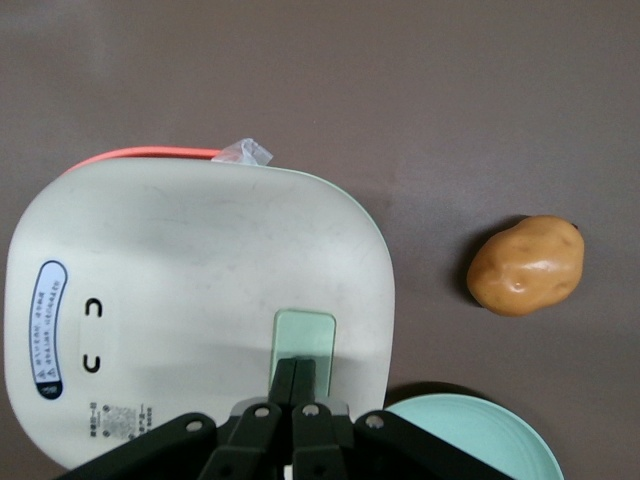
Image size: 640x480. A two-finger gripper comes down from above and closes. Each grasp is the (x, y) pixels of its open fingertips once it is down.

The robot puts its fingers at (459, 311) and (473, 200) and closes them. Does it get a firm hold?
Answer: No

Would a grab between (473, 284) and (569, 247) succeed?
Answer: No

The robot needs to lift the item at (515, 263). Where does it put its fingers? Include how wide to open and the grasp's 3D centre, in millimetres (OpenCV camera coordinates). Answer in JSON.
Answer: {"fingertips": [[497, 218], [545, 313]], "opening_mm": 86, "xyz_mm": [157, 20, 306]}

